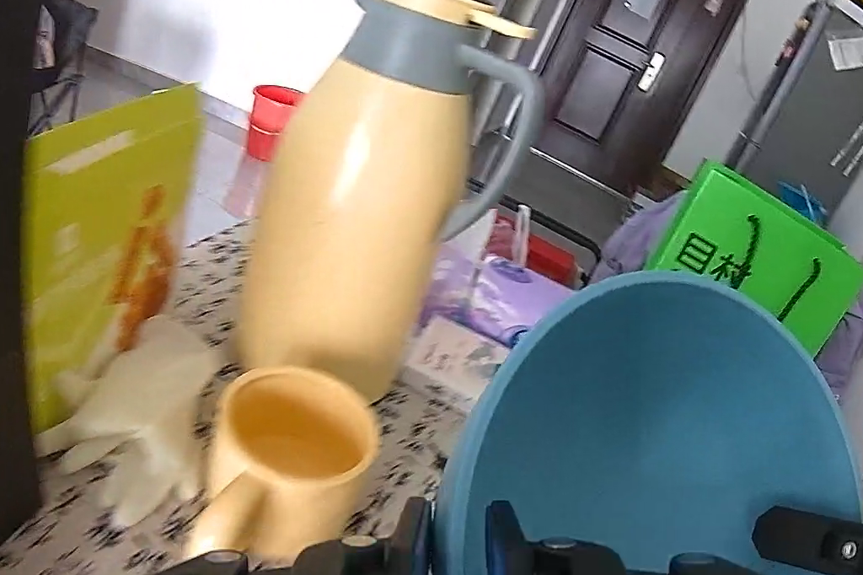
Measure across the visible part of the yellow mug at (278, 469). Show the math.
True span ≈ 8.8 cm
Opposite edges: (210, 454), (362, 488)
Span in pixels = sqrt((362 - 210)^2 + (488 - 454)^2) = 156 px
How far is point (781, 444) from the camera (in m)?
0.190
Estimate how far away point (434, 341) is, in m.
0.581
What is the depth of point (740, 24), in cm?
384.9
